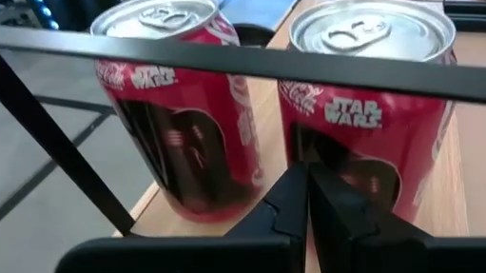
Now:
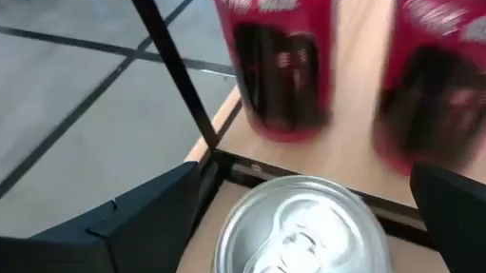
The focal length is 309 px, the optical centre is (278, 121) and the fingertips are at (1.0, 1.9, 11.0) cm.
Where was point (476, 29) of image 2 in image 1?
[334, 110]
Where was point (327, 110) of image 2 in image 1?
[250, 186]
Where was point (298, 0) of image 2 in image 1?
[174, 76]
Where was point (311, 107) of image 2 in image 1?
[229, 184]
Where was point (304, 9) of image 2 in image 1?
[185, 84]
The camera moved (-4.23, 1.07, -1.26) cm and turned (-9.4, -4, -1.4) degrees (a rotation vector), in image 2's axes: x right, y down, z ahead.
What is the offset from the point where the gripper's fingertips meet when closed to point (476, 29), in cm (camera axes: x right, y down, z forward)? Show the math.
Same point in image 1: (334, 110)
Lens distortion: small
Without the rotation = (334, 110) rotated by (9.4, 4, 1.4) degrees = (359, 60)
Parallax in x = 359 − 476 = -117 px
Pixels from centre = 359 − 278 = 81 px
Depth = (focal length × move right − pixels from centre × move ahead) ÷ parallax = (309 × (-4.23) − 81 × (-1.26)) ÷ (-117) = (-1307.07 − (-102.06)) ÷ (-117) = -1205.01 ÷ (-117) = 10.3 cm
Right of the camera = (x − centre x) × depth ÷ focal length = (476 − 278) × 10.3 ÷ 309 = 6.6 cm
Down from the camera = (y − centre y) × depth ÷ focal length = (29 − 121) × 10.3 ÷ 309 = -3.1 cm
From the fingertips = (right, down, depth) − fingertips = (6.6, -3.1, 10.3) − (1.0, 1.9, 11.0) = (5.6, -5.0, -0.7) cm
Would closing now pinch that exact spot? no
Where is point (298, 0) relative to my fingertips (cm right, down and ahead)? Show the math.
Same point in image 1: (174, 76)
Lens distortion: small
Without the rotation = (174, 76) rotated by (9.4, 4, 1.4) degrees = (196, 22)
Parallax in x = 196 − 298 = -102 px
Pixels from centre = 196 − 278 = -82 px
Depth = (focal length × move right − pixels from centre × move ahead) ÷ parallax = (309 × (-4.23) − (-82) × (-1.26)) ÷ (-102) = (-1307.07 − 103.32) ÷ (-102) = -1410.39 ÷ (-102) = 13.8 cm
Right of the camera = (x − centre x) × depth ÷ focal length = (298 − 278) × 13.8 ÷ 309 = 0.9 cm
Down from the camera = (y − centre y) × depth ÷ focal length = (0 − 121) × 13.8 ÷ 309 = -5.4 cm
From the fingertips = (right, down, depth) − fingertips = (0.9, -5.4, 13.8) − (1.0, 1.9, 11.0) = (-0.1, -7.3, 2.8) cm
Would closing now pinch that exact spot? no
